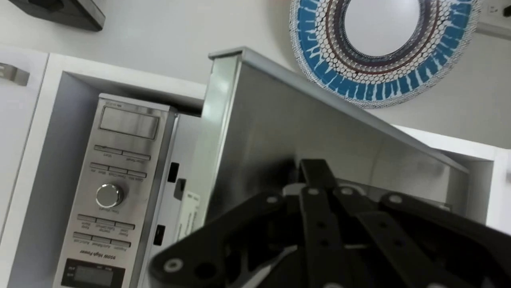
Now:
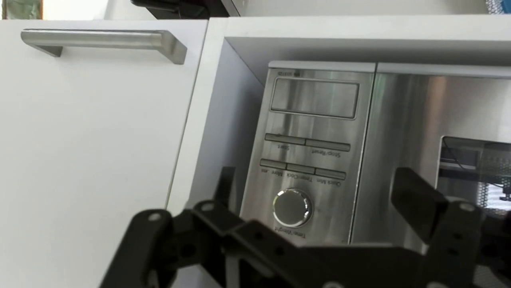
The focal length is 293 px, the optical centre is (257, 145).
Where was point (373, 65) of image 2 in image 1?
[168, 107]
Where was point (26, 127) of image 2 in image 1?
out of view
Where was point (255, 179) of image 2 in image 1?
[86, 176]
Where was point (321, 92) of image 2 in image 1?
[135, 120]
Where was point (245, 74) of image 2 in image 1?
[86, 90]
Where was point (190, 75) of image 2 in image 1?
[33, 95]
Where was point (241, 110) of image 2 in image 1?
[82, 118]
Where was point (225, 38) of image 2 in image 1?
[63, 71]
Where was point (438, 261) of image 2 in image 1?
on the gripper
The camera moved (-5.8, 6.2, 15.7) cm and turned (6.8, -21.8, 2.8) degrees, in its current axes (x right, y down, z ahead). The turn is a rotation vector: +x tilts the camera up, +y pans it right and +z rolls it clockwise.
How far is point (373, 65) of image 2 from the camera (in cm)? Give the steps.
Match in image 1: (168, 107)
Lens distortion: small
Corrected for the turn = (168, 107) rotated by (-6.8, 21.8, -2.8) degrees = (282, 145)
Shift in x = 282 − 373 = -91 px
Pixels from centre = 282 − 257 = 25 px
Depth = (focal length × move right − pixels from centre × move ahead) / shift = (293 × (-5.8) − 25 × 15.7) / (-91) = (-1699.4 − 392.5) / (-91) = -2091.9 / (-91) = 23.0 cm
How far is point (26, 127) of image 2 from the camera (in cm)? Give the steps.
Match in image 1: out of view, so can't triangulate
Estimated depth ≈ 31.8 cm
